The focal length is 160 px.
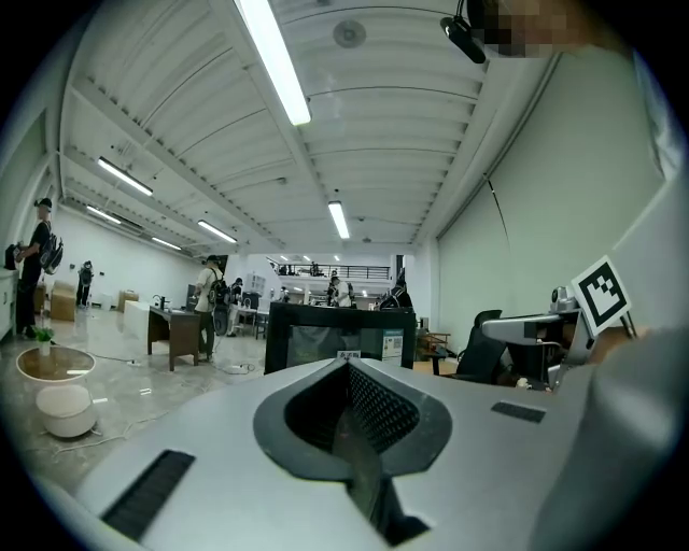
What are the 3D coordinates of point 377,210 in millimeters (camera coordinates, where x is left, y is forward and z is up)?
(-598, 2865, 1249)

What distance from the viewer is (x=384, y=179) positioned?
211.1 centimetres

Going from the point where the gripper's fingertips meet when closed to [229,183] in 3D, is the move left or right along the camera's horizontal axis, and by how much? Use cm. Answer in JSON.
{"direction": "left", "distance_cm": 192.8}

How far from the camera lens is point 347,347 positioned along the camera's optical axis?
0.355 m

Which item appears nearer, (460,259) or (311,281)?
(460,259)

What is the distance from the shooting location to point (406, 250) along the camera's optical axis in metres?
3.971

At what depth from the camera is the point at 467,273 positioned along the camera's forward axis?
76.23 inches

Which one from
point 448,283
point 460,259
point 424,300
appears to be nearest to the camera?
point 460,259

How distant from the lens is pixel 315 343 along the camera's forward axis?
331 mm

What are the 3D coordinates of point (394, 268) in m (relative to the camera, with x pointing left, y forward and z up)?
(-1.378, 4.414, 0.244)

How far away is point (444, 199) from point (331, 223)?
2253mm

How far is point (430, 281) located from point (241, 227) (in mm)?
4492

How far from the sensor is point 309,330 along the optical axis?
330 mm

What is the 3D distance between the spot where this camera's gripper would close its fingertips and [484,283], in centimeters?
217.0

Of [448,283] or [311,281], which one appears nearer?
[448,283]

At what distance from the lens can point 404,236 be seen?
373.8cm

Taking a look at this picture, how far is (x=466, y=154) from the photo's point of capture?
1308 mm

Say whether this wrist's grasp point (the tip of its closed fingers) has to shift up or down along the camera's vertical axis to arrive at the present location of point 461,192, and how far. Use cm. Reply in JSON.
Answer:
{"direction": "up", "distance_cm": 115.7}

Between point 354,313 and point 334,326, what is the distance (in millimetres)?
57

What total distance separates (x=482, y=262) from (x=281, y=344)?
2222 mm

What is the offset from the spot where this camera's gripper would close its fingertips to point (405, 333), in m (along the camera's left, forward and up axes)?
(-0.157, 0.308, -0.101)

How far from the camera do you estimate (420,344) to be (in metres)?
2.610

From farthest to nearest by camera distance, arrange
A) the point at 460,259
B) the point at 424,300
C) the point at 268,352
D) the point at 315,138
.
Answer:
the point at 424,300 → the point at 460,259 → the point at 315,138 → the point at 268,352

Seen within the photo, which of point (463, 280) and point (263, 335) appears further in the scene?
point (263, 335)

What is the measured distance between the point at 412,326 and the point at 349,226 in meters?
3.330

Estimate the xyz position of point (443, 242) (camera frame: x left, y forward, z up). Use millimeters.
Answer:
(-1812, 2711, 642)

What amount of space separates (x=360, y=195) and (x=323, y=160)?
0.854 metres
